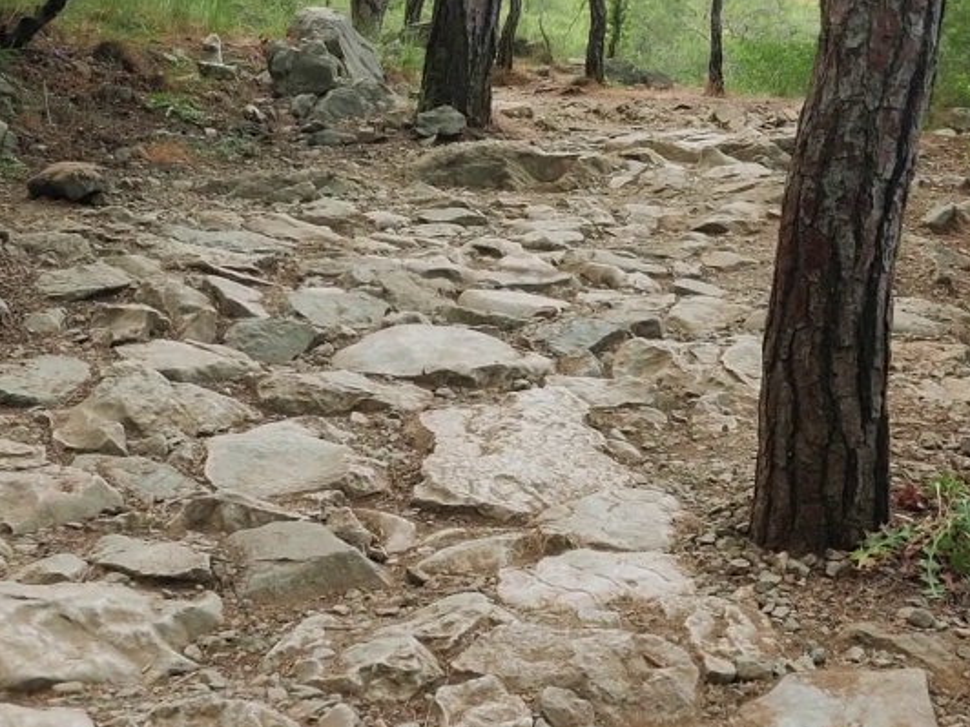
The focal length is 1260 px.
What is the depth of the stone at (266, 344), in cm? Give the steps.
Edge pixels: (222, 339), (318, 339)
True size ~ 35.4 cm
Size in the image = 318 - 222 = 96 px
Distance from the camera = focal length * true size / size in the image = 1260 * 35.4 / 96 = 464.6 cm
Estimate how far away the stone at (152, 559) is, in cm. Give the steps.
Edge pixels: (89, 554), (212, 568)
True size ~ 29.0 cm
Size in the image = sqrt((212 - 89)**2 + (568 - 554)**2) = 124 px
Distance from the camera = focal length * true size / size in the image = 1260 * 29.0 / 124 = 294.7 cm
